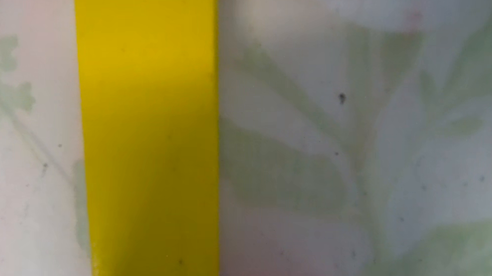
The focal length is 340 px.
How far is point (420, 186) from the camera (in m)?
0.088
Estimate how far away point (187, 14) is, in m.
0.070
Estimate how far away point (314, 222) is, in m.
0.090
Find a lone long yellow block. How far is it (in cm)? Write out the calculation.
Position in the image: (149, 74)
Edges: (78, 76), (217, 71)
Size in the image = sqrt((217 - 78)^2 + (76 - 71)^2) = 139 px
Physical size ≈ 3.0 cm
Distance from the camera = focal length * physical size / size in the image = 340 * 3.0 / 139 = 7.3 cm
